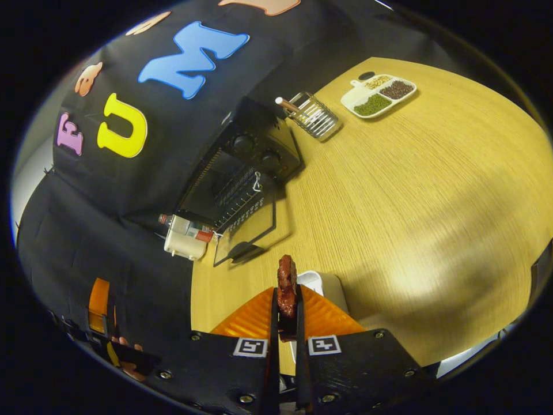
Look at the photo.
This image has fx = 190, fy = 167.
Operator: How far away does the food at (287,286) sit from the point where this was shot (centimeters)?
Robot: 11.0
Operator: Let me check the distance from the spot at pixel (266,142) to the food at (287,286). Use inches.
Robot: 11.6
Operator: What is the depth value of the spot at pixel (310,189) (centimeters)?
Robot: 34.2
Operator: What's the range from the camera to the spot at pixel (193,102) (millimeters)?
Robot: 500
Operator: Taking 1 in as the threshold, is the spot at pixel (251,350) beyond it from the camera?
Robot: yes
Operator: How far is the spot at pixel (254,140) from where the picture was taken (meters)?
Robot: 0.318
